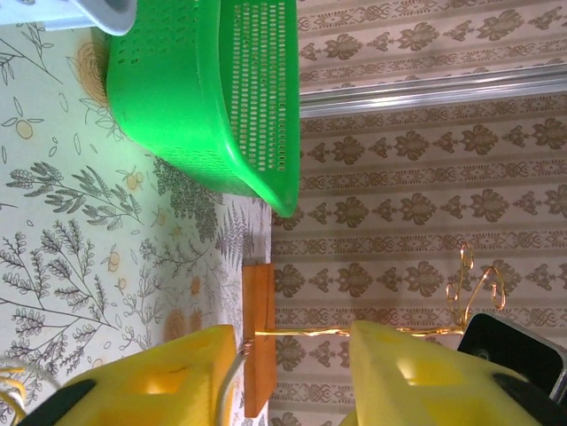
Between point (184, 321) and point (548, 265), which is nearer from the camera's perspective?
point (184, 321)

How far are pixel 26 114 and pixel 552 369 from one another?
0.278m

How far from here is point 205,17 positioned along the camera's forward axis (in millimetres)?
183

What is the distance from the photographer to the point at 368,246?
2.316 feet

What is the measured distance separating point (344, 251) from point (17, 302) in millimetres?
600

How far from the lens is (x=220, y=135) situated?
19.6 cm

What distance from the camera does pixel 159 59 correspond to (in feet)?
0.681

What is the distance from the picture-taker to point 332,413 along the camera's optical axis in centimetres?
64.2

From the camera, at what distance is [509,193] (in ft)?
2.215

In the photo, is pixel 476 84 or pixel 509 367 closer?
pixel 509 367

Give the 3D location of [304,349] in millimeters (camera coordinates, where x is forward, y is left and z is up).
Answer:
(679, -35, -267)

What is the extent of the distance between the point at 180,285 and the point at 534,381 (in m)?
0.275

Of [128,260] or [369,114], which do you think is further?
[369,114]

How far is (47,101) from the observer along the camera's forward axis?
0.192 meters

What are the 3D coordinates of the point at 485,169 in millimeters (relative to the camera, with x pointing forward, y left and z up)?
(695, -405, 88)

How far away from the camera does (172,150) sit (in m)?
0.254

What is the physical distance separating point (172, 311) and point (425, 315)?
512 millimetres

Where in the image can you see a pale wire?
(232, 371)
